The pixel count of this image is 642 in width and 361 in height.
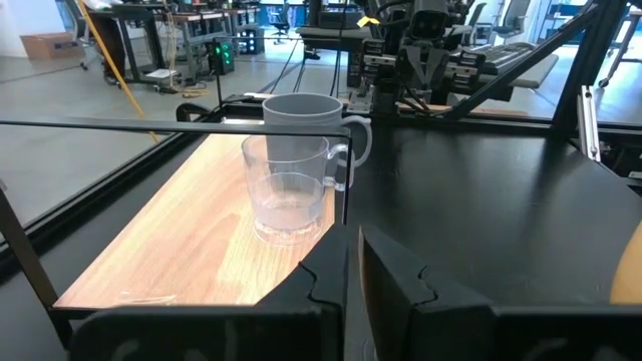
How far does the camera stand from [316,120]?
31.5cm

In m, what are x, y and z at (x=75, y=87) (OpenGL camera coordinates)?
(-3.010, 1.166, -3.901)

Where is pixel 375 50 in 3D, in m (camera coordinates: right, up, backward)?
(0.085, 0.216, -0.525)

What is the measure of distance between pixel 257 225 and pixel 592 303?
30.1 centimetres

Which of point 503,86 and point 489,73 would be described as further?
point 489,73

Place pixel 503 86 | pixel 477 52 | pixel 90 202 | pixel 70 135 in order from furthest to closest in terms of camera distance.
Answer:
pixel 70 135 → pixel 503 86 → pixel 477 52 → pixel 90 202

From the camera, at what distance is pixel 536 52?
24.31 inches

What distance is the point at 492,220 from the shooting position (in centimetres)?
39.3

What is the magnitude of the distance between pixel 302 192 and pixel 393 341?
208 mm

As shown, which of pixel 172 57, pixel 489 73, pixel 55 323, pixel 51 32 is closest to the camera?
pixel 55 323

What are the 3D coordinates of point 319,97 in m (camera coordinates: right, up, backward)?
(-0.005, 0.100, -0.376)

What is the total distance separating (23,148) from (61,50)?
10.779ft

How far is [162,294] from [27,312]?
14.5cm

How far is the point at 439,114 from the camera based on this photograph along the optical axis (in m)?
0.693

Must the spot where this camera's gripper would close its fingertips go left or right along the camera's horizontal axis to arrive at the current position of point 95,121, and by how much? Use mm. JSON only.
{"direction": "left", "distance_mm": 122}

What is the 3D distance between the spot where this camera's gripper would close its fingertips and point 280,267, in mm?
162

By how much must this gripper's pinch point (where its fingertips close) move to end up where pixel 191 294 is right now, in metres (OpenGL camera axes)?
(-0.106, -0.061, -0.123)

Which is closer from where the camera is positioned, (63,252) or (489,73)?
(63,252)

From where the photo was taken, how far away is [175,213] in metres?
0.324

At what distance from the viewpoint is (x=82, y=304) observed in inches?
8.82

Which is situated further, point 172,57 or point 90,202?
point 172,57

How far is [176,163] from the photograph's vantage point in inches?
20.63

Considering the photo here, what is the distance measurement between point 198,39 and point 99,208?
4338mm

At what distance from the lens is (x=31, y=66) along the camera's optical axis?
4410mm

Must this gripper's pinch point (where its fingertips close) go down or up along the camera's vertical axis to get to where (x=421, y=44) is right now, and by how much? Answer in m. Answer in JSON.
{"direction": "up", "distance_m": 0.229}

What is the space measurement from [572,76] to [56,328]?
0.836 meters

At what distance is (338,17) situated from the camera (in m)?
1.103
